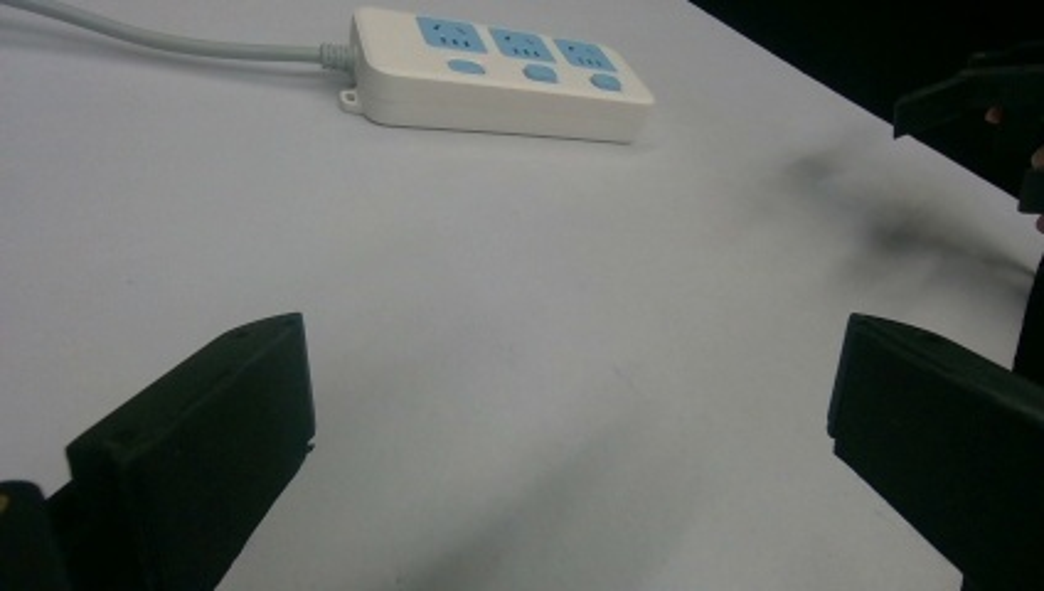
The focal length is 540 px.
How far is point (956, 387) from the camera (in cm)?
6.8
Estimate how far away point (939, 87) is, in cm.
30.7
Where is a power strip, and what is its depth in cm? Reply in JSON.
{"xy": [451, 75], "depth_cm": 26.0}
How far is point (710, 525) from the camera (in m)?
0.176
